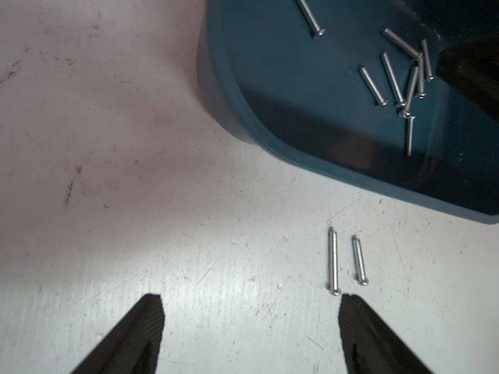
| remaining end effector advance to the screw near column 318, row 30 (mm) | 132 |
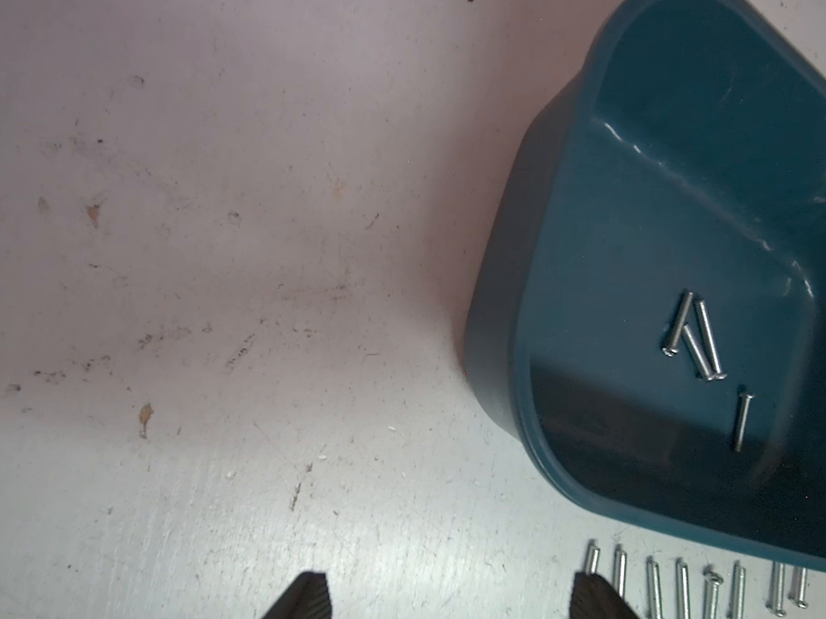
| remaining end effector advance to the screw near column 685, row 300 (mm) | 148 |
